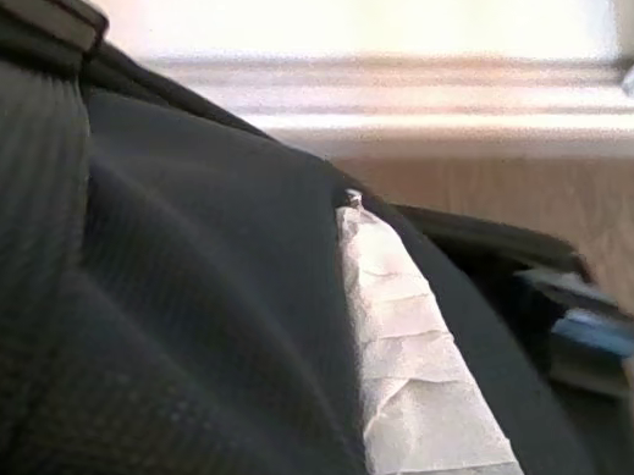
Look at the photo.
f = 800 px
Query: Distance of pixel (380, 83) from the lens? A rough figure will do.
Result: Its depth is about 1.02 meters.
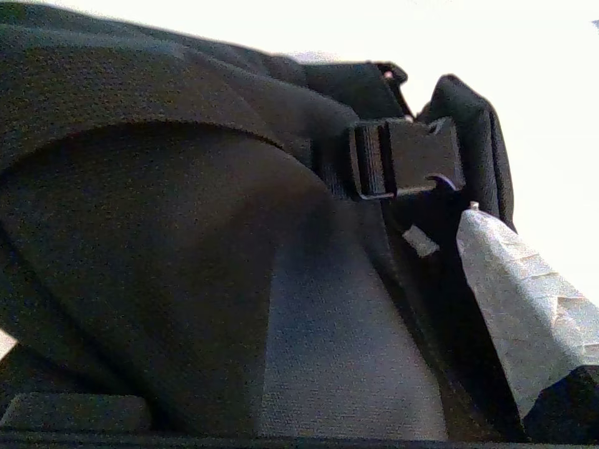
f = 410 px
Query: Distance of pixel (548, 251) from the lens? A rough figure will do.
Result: Its depth is about 0.39 meters.
